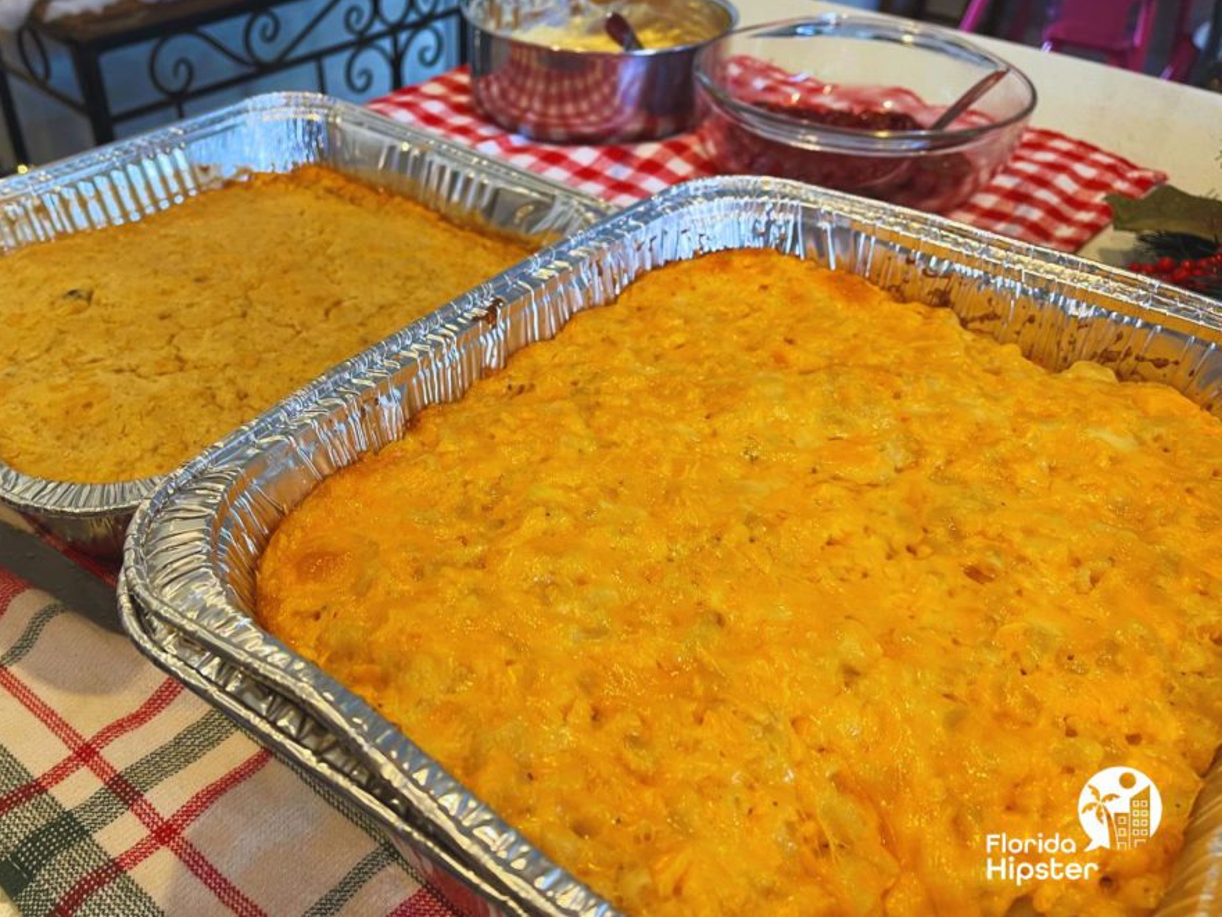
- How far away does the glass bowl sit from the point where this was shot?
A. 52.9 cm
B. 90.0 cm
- B
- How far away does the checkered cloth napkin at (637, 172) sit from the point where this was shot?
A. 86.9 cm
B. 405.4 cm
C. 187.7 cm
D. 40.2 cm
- A
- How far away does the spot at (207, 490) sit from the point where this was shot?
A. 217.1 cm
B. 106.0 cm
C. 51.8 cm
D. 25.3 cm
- C
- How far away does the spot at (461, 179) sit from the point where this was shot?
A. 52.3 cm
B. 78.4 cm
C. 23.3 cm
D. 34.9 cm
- B
